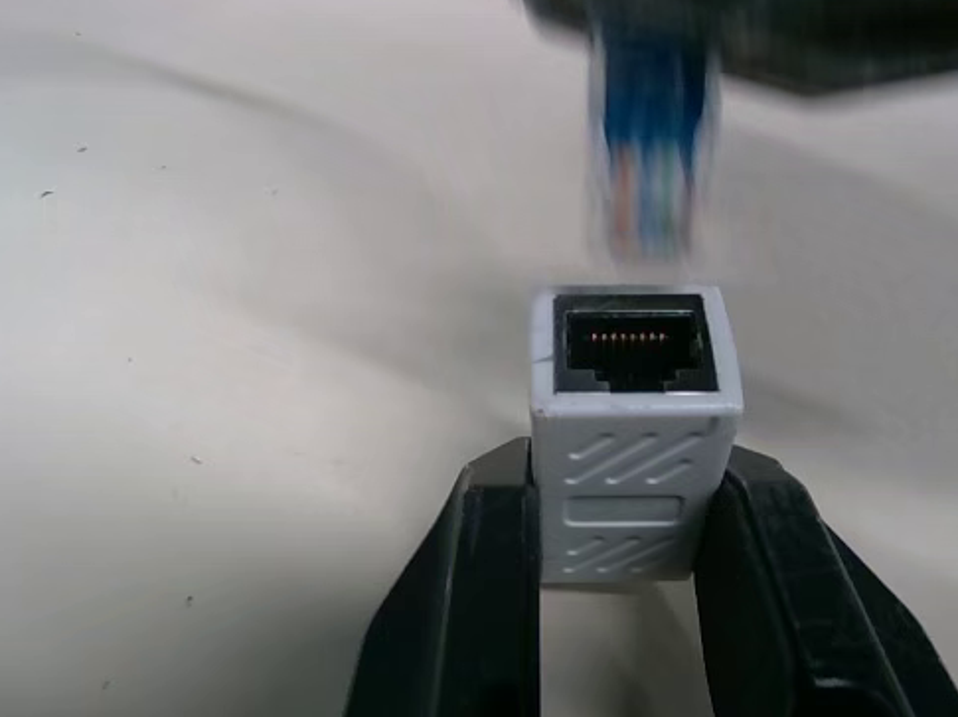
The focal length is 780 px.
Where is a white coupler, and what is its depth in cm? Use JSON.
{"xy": [631, 423], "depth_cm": 7.8}
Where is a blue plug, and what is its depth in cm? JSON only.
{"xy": [650, 135], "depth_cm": 7.4}
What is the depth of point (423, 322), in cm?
13.9
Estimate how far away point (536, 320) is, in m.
0.09
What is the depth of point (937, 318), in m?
0.14
